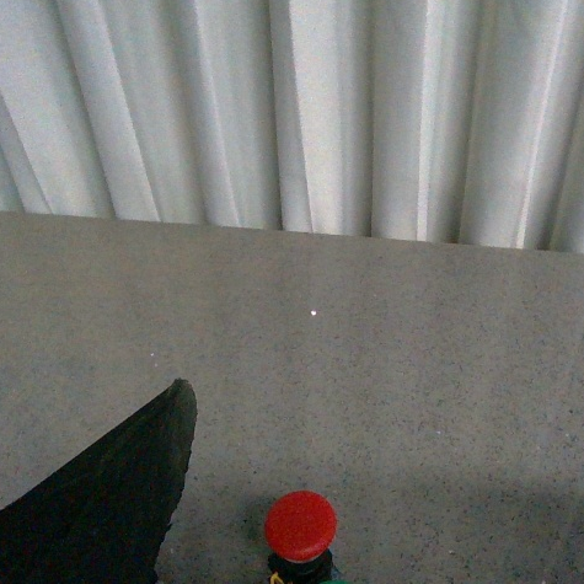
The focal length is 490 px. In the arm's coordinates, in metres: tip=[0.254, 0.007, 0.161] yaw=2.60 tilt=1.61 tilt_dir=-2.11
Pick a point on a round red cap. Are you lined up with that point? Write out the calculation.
Round red cap: at (299, 526)
Going straight down, the gripper lands: below the picture
Gap right in the picture ≈ -0.030 m
Gap up in the picture ≈ 0.088 m
Picture right, in the arm's axes = (cos(yaw), sin(yaw)) = (cos(2.60), sin(2.60)) = (-0.857, 0.516)
Picture up, in the arm's axes = (-sin(yaw), cos(yaw)) = (-0.516, -0.857)
Move = gap right · picture right + gap up · picture up = -0.030 · (-0.857, 0.516) + 0.088 · (-0.516, -0.857) = (-0.020, -0.091) m
Target = tip + move = (0.254, 0.007) + (-0.020, -0.091) = (0.234, -0.084) m
Length of the move = √((-0.020)² + (-0.091)²) = 0.093 m
Lined up (within 0.02 m)? 0.093 ≥ 0.02, so no
